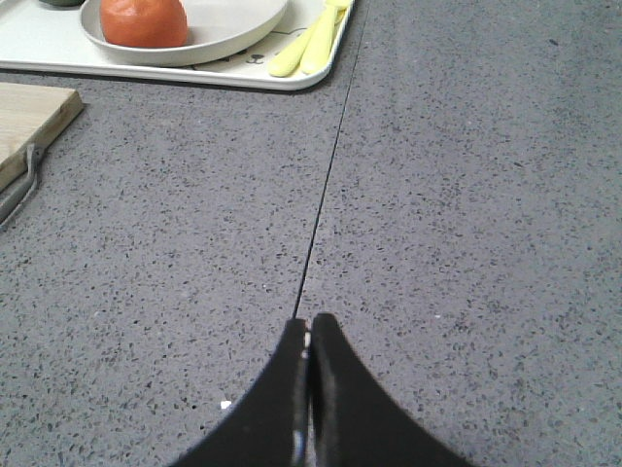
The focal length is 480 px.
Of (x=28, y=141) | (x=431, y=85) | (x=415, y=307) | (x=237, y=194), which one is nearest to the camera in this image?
(x=415, y=307)

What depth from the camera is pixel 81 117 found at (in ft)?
1.267

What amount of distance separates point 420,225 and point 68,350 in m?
0.206

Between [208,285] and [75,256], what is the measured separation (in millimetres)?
87

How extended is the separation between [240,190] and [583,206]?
8.47 inches

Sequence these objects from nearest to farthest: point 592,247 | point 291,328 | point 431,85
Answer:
point 291,328
point 592,247
point 431,85

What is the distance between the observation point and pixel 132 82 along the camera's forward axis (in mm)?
421

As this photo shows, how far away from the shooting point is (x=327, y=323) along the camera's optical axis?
0.108 m

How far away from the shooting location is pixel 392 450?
0.063 meters

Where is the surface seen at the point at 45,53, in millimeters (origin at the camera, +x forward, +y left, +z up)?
(453, 246, 158)

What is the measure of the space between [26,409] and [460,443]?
0.198 meters

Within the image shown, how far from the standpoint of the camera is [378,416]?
0.072 m

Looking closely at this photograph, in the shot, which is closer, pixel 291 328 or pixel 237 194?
pixel 291 328

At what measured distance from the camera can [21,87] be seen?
0.390 m

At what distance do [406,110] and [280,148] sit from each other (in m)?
0.105

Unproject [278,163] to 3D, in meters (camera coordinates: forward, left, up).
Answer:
(0.336, 0.021, 0.041)

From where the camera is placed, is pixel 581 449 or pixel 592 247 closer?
pixel 581 449

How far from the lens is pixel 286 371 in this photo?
3.42 inches

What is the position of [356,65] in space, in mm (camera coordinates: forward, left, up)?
(420, -42, 137)

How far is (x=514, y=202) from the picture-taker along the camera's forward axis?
0.300 meters

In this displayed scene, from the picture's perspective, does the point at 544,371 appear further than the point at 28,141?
No

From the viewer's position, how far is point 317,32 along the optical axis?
1.425 ft

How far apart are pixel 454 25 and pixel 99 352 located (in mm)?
413
